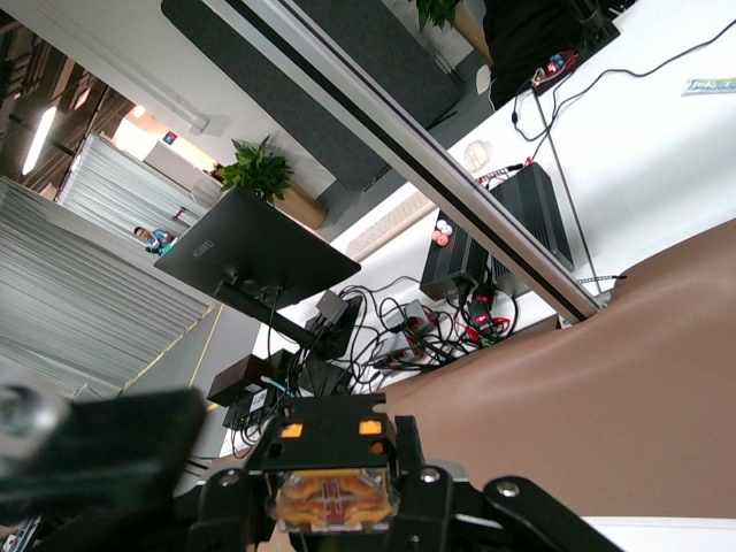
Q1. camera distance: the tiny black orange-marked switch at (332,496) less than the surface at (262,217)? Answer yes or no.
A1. Yes.

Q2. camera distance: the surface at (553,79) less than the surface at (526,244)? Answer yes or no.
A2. No.

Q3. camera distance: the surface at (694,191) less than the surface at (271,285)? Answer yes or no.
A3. Yes.

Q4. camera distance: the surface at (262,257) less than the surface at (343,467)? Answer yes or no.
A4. No.

